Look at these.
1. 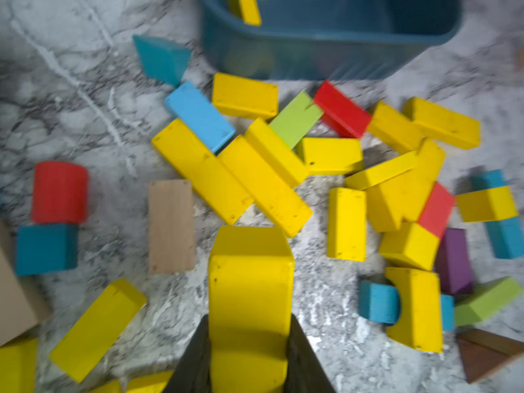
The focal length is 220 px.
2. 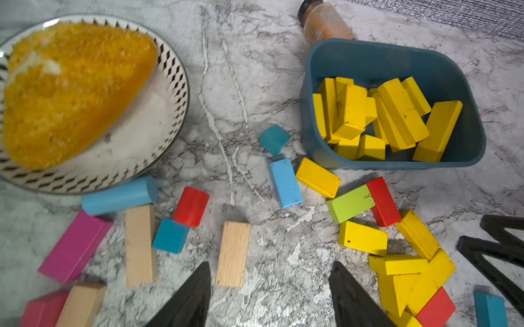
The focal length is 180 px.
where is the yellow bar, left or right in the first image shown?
left
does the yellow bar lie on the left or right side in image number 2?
right
